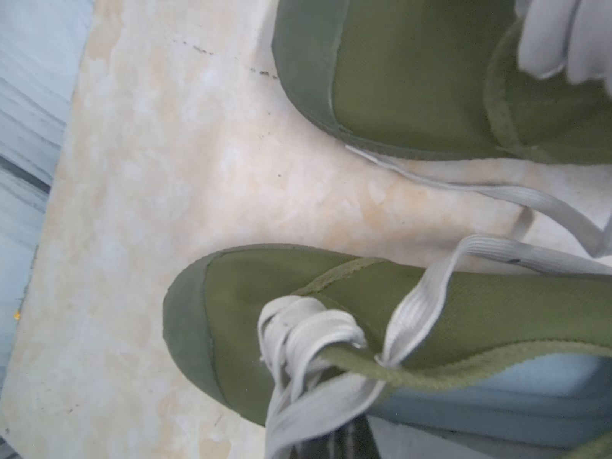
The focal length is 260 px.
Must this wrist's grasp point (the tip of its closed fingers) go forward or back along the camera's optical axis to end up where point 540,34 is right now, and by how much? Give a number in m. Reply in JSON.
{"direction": "back", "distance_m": 0.026}

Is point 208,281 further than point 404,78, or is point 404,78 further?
point 208,281

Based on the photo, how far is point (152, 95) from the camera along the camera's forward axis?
0.193 meters

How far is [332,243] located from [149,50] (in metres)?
0.177

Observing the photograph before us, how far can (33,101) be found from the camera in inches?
8.25

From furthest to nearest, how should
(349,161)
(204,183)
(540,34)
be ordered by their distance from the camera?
1. (204,183)
2. (349,161)
3. (540,34)

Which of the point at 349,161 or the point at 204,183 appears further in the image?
the point at 204,183

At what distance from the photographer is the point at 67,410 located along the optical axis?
241 millimetres

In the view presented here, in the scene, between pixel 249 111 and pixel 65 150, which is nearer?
pixel 249 111

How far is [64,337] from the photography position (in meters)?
0.236

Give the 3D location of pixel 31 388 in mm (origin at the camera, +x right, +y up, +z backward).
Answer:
(-251, -137, -254)

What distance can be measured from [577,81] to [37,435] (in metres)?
0.435

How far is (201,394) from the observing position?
0.193 m

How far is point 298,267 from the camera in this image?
131 millimetres

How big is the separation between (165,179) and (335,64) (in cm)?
14.1

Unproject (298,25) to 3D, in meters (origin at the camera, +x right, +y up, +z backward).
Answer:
(-0.003, 0.086, -0.121)

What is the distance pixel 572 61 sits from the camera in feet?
0.210

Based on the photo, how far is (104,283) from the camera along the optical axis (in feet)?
0.715

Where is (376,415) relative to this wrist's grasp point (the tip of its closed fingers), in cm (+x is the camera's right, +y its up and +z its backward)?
(1.9, -1.4, -0.2)

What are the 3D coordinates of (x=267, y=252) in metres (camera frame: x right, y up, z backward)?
(-0.022, -0.013, -0.151)

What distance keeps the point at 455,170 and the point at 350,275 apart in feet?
0.251

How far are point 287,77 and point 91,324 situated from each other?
0.239 m

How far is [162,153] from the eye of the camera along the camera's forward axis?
7.59 inches

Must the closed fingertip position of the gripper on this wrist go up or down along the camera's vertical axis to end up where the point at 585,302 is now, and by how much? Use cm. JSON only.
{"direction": "up", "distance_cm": 3.1}

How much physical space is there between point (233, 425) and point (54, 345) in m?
0.179

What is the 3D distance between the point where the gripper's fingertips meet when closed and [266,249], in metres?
0.081

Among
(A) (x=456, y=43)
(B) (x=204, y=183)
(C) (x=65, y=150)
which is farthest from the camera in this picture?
(C) (x=65, y=150)
